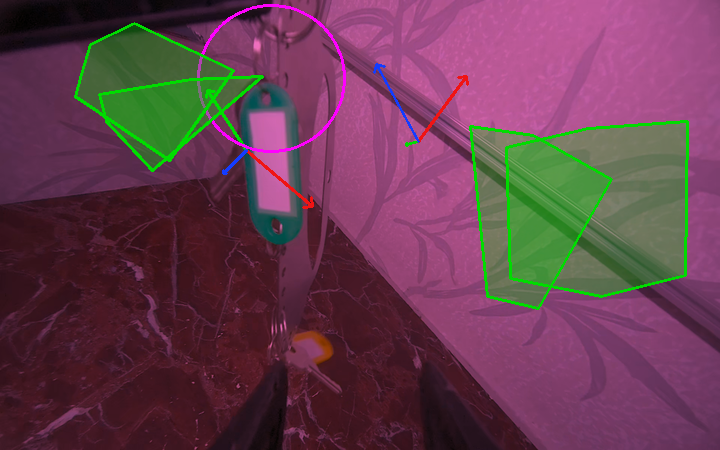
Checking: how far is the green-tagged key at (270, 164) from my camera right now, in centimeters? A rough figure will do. about 8cm
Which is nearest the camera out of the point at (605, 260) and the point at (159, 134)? the point at (605, 260)
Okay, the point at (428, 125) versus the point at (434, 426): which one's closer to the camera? the point at (434, 426)
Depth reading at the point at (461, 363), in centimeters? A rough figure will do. about 61cm
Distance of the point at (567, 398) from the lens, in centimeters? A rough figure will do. about 52cm
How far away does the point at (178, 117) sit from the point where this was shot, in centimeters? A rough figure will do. about 61cm
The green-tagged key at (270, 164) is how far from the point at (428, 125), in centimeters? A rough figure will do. about 56cm
